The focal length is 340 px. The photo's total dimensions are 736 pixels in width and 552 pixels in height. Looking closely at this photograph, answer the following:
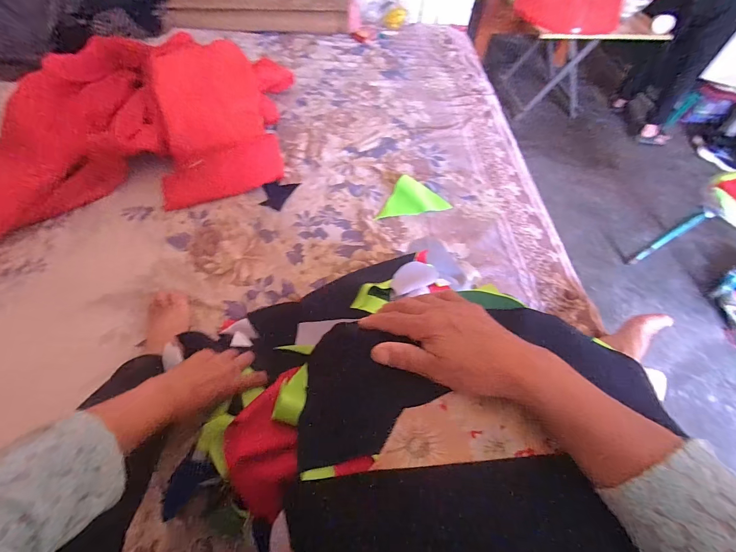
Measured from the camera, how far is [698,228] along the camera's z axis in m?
1.677

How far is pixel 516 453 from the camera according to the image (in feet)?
0.841

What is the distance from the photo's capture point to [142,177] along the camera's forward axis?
782 millimetres

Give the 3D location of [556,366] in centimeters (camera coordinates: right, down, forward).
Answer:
(14.5, 7.0, 26.4)

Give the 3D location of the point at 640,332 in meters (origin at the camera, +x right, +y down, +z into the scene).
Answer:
(0.502, 0.105, 0.628)

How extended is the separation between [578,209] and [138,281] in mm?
2078

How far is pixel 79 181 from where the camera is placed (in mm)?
750

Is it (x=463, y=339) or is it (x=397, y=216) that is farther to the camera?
(x=397, y=216)

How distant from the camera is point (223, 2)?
3.879 feet

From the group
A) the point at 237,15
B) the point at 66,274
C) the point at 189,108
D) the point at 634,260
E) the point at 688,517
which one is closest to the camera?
the point at 688,517

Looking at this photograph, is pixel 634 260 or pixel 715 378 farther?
pixel 634 260

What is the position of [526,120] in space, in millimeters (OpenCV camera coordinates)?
(1005, -982, 2159)

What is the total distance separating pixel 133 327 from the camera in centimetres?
61.1

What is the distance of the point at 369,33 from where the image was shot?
129.5 centimetres

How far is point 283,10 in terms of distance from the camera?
4.014 ft

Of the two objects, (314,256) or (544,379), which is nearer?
(544,379)

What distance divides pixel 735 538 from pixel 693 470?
35mm

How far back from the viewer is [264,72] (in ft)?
3.309

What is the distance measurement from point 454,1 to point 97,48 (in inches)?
49.60

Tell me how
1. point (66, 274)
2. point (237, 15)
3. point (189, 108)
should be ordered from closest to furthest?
1. point (66, 274)
2. point (189, 108)
3. point (237, 15)

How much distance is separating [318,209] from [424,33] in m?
1.002

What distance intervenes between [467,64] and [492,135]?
1.405 feet

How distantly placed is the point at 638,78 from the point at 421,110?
198.9cm
